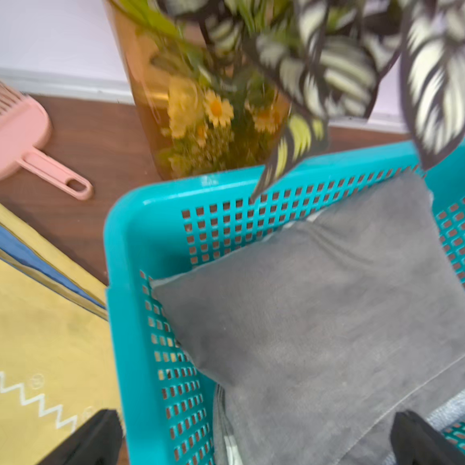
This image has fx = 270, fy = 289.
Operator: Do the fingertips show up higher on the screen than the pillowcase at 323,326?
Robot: No
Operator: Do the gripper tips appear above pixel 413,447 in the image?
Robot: Yes
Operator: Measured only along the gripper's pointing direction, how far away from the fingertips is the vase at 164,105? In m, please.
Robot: 0.187 meters
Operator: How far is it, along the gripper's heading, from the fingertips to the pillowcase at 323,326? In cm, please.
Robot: 9.9 centimeters
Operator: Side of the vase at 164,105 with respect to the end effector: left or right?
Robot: Left
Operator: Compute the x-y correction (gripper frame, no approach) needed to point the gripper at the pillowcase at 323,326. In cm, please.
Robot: Right: 5.2 centimeters; down: 5.8 centimeters
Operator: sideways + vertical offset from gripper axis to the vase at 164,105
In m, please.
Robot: Left: 0.076 meters; up: 0.085 meters
